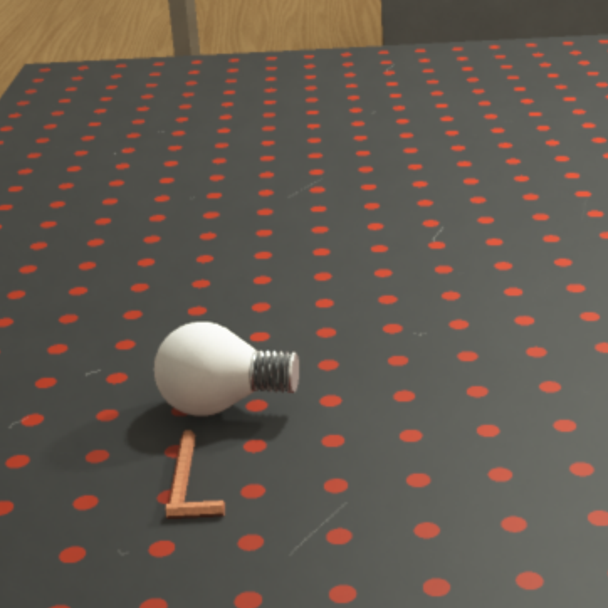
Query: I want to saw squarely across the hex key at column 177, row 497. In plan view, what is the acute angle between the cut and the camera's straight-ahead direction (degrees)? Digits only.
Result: 89
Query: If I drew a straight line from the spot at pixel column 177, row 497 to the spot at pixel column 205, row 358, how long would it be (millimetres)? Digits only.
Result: 63
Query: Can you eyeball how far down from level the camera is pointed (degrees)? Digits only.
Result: 26
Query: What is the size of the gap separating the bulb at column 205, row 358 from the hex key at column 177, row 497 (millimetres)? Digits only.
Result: 9
